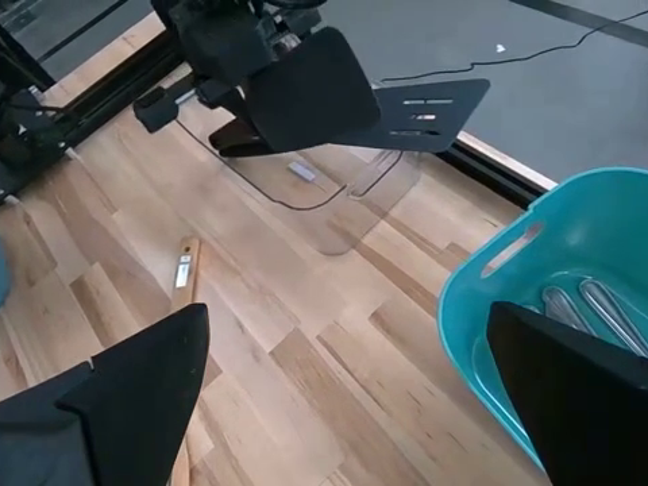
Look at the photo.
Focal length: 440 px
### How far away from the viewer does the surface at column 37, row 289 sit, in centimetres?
53.7 centimetres

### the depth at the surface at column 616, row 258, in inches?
14.1 inches

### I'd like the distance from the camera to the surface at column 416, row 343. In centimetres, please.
39.6 centimetres

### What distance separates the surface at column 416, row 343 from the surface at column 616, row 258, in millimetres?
177 millimetres

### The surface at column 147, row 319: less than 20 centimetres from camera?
no

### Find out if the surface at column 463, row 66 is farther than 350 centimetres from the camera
no

